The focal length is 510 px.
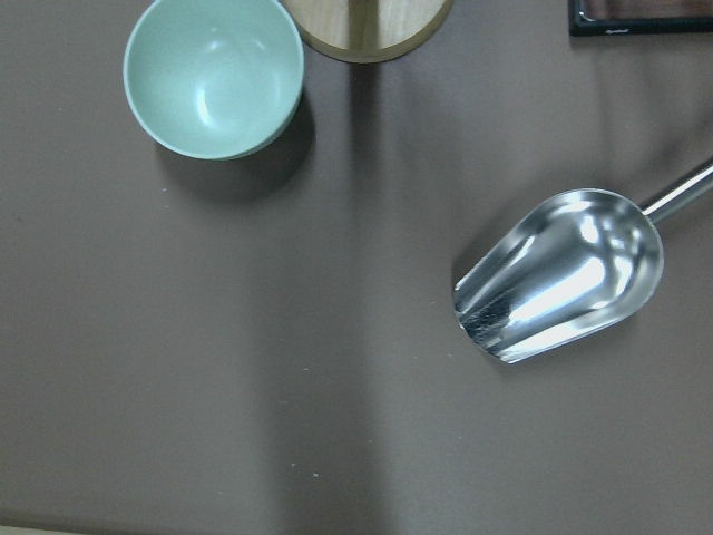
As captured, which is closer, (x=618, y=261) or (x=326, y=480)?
(x=618, y=261)

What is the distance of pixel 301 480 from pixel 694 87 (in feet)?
1.418

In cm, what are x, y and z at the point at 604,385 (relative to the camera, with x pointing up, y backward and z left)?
(-9.1, -38.9, -18.8)

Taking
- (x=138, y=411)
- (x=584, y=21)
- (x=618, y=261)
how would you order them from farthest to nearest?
1. (x=138, y=411)
2. (x=584, y=21)
3. (x=618, y=261)

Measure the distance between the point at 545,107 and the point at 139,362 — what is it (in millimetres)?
385

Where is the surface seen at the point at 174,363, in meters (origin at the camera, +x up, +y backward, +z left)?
(-0.080, -0.419, 0.149)

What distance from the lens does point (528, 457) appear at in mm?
391

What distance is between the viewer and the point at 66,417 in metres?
0.424

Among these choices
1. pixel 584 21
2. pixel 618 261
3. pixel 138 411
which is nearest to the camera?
pixel 618 261

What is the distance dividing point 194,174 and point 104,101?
0.102 m

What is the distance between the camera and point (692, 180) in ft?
1.144

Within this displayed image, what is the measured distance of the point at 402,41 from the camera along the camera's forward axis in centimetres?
40.4

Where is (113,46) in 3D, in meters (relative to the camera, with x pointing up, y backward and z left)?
(0.187, -0.437, 0.208)

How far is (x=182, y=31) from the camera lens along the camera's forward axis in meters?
0.400

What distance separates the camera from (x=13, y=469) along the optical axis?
1.396 ft

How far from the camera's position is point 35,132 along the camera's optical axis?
0.439 metres

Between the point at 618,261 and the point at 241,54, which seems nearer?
the point at 618,261

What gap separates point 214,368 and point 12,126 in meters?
0.274

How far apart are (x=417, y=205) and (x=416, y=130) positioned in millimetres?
60

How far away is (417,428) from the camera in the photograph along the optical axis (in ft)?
1.311

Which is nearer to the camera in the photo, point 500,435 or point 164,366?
point 500,435

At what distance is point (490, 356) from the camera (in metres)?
0.397

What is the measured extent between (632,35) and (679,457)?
325 millimetres
